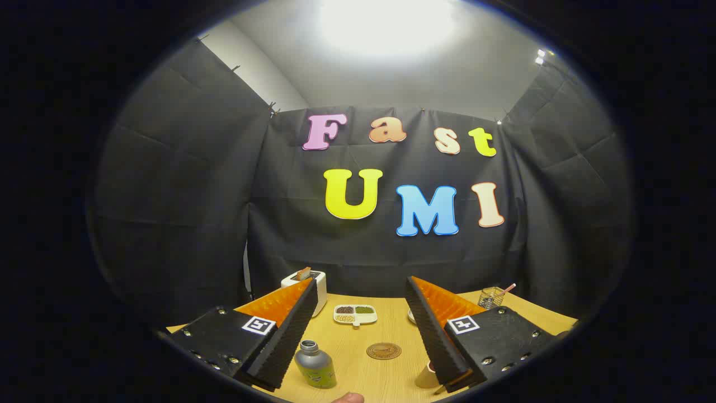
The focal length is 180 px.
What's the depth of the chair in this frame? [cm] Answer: There isn't a chair in this view.
Verify: the surface at (464, 310) has smaller depth from the camera than the surface at (466, 131). Answer: Yes
Need depth of the white toaster from the camera. [cm] Answer: About 63.9 cm.
